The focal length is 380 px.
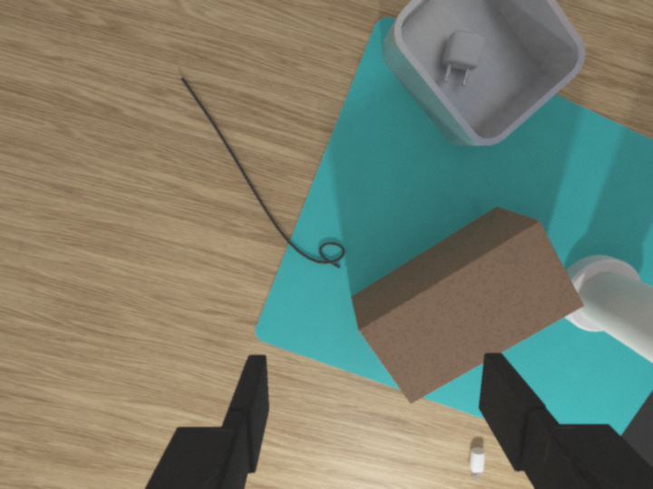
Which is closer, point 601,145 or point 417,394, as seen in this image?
point 417,394

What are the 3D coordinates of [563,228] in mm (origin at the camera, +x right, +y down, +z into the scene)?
(274, -18, 437)

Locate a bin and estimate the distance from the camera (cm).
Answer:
[505, 72], 39.1 cm

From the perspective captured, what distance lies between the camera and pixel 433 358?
377 mm

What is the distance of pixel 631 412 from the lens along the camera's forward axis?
1.645ft

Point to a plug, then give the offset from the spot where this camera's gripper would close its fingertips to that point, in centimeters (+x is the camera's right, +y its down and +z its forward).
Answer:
(462, 52), offset (11.2, -23.6, 21.7)

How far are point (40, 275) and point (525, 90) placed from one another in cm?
57.5

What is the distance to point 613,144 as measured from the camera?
1.360 ft

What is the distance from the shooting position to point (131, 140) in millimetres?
404

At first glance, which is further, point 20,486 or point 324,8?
point 20,486

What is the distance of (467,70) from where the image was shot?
37.6cm

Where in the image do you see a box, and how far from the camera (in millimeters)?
[464, 301], 363 millimeters

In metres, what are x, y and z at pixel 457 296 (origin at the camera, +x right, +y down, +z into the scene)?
(0.125, 0.050, 0.361)

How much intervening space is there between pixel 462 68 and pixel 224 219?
0.297 metres

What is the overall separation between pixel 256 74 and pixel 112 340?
355 millimetres

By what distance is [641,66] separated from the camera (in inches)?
15.61

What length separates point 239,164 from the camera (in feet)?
1.341

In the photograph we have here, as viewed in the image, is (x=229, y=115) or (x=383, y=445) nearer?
(x=229, y=115)

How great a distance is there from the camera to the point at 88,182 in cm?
41.4

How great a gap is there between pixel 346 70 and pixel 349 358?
13.10 inches
